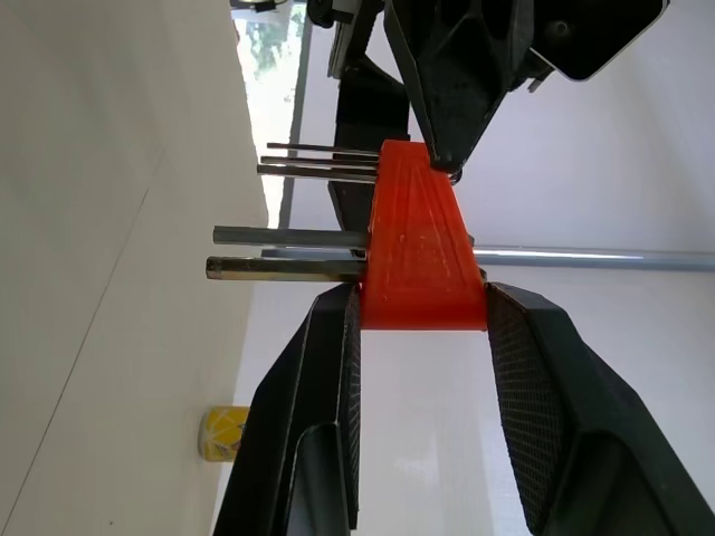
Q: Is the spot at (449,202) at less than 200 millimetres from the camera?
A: yep
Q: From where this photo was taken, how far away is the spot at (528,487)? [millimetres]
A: 74
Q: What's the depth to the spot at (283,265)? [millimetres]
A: 109
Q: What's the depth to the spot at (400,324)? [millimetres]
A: 94
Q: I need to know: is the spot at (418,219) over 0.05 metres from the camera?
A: yep
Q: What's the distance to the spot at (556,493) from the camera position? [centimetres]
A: 6.5
